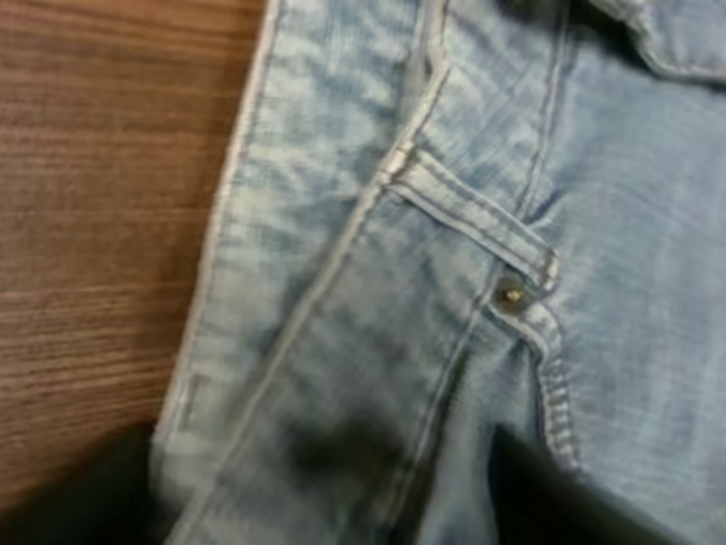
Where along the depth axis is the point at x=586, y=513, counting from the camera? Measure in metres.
Approx. 0.064 metres.
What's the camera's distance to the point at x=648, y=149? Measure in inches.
Approx. 6.3 inches.
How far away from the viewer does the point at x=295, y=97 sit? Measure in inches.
Approx. 4.4 inches.
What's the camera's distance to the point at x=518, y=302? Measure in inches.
Approx. 5.0 inches.
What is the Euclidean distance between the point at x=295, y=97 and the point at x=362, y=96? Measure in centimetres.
Approx. 1.7 centimetres.
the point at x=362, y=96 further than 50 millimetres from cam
Yes.
